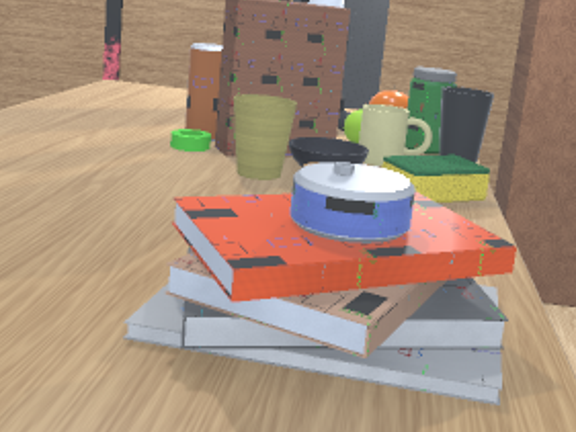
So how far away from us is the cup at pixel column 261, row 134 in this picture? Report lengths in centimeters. I'd say 87.5 centimeters.
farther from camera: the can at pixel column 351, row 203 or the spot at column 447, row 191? Farther: the spot at column 447, row 191
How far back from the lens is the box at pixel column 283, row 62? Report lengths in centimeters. I'd estimate 97.9 centimeters.
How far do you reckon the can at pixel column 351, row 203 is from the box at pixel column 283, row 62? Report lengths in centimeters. 54.1 centimeters or so.
